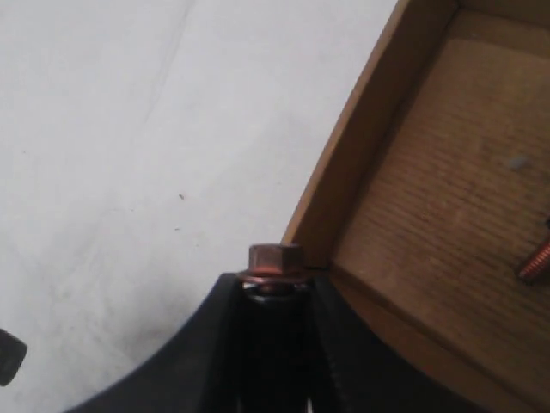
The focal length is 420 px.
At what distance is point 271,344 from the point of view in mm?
102

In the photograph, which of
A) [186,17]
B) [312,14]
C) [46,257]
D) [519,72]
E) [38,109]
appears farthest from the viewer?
[38,109]

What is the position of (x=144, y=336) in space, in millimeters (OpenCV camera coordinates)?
(-87, 100, 283)

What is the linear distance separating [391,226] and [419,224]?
0.013 metres

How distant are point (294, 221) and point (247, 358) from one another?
0.319ft

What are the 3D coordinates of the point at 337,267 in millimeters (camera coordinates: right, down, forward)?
(33, 42, 221)

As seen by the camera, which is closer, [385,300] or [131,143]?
[385,300]

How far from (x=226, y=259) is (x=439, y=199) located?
0.423 ft

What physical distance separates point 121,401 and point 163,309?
22.9 centimetres

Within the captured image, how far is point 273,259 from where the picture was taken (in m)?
0.106

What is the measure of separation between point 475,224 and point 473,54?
0.081 m

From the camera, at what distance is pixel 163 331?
0.275m

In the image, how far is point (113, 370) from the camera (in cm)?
29.3

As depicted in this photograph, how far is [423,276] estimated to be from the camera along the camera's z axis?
0.200 meters

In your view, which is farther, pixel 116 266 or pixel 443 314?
pixel 116 266

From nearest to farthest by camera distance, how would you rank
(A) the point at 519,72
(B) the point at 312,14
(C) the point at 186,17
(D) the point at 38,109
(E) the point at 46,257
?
(A) the point at 519,72 → (B) the point at 312,14 → (C) the point at 186,17 → (E) the point at 46,257 → (D) the point at 38,109

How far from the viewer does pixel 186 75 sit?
0.972ft

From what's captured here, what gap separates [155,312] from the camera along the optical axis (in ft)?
0.921

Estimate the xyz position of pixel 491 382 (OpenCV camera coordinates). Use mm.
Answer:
(92, 82, 179)

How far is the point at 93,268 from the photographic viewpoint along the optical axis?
0.316 metres

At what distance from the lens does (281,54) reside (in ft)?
0.850

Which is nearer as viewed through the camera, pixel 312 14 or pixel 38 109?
pixel 312 14
